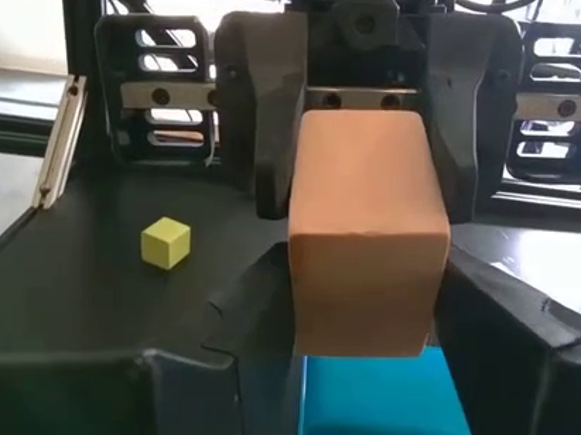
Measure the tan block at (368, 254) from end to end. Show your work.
Real size ≈ 5.8 cm
Edge pixels: (368, 110), (368, 356)
Size in the image = 356 - 110 = 246 px
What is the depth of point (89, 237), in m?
0.424
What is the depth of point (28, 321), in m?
0.330
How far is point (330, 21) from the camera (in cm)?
15.5
